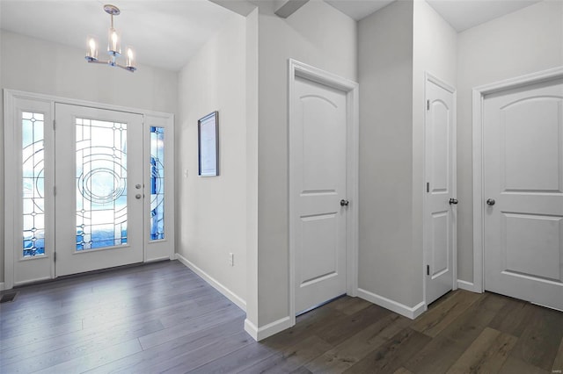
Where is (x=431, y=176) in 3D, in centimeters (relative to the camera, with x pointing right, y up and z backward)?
(136, 10, -242)

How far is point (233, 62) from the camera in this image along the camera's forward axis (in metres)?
2.51

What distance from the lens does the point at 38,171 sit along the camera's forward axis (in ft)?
9.75

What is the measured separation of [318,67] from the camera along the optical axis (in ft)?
7.39

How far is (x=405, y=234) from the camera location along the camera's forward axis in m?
2.22

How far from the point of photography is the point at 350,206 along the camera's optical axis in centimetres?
258

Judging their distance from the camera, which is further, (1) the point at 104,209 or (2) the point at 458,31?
(1) the point at 104,209

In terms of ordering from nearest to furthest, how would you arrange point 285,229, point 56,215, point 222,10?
1. point 285,229
2. point 222,10
3. point 56,215

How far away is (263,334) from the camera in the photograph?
1912 millimetres

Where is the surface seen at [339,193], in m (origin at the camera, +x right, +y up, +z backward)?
(0.55, -0.06, -2.53)

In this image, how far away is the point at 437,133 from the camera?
2.50 metres

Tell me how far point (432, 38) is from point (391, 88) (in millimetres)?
620

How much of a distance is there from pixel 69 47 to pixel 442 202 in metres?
4.42

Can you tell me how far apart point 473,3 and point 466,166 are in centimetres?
146

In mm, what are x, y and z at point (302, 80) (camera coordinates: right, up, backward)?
(172, 891, -2230)

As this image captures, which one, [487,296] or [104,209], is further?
[104,209]

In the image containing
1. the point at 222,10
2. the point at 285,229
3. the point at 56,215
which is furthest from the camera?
the point at 56,215

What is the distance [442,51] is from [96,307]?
12.9 feet

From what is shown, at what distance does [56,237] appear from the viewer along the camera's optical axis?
3068 mm

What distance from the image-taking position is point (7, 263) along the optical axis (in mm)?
2803

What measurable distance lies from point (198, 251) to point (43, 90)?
98.0 inches

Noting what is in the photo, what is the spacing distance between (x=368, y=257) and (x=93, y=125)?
352cm

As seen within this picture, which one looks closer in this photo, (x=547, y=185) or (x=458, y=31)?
(x=547, y=185)
